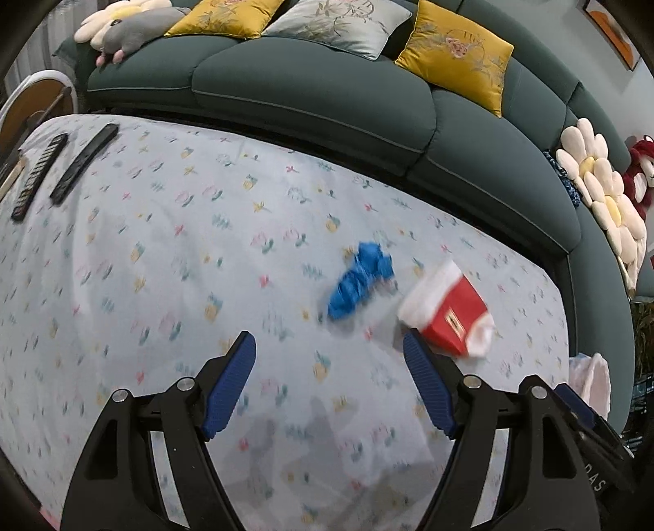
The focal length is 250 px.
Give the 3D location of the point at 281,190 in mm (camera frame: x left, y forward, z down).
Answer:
(49, 253, -78)

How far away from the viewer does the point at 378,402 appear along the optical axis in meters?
0.184

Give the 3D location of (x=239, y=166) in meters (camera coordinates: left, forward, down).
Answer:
(0.099, 0.255, -0.110)

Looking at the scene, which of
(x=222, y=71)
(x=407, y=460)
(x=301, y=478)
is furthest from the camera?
(x=222, y=71)

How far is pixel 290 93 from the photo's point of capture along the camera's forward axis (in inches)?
20.79

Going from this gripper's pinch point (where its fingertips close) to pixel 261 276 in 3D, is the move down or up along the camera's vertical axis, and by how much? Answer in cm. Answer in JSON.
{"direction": "up", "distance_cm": 2.5}

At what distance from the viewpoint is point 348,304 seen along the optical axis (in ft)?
0.654

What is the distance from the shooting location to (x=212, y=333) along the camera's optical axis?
0.179 metres

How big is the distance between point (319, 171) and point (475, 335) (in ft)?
0.783

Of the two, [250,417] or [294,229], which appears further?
[294,229]

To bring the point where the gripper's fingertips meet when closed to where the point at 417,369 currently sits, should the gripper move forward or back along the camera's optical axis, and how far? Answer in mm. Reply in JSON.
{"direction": "back", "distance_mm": 32}

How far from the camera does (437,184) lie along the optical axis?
646 mm

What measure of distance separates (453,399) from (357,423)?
13.5cm

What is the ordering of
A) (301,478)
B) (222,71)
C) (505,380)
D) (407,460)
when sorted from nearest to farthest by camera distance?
(301,478), (407,460), (505,380), (222,71)

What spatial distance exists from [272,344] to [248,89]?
2.141ft

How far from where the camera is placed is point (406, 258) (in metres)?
0.251

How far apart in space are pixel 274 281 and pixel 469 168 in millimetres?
609

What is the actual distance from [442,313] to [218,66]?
0.798 metres

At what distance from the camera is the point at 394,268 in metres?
0.243

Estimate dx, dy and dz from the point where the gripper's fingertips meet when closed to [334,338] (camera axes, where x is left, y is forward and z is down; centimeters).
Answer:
(-0.5, 7.1, 2.5)

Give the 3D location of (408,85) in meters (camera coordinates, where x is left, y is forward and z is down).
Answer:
(-0.239, 0.585, -0.536)

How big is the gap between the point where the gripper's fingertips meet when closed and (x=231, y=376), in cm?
5.9

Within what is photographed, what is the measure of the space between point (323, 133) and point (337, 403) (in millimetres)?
619

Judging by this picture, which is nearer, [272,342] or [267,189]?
[272,342]

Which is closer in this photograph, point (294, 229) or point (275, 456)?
point (275, 456)

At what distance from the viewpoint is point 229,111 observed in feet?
1.908

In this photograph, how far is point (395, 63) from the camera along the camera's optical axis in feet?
2.178
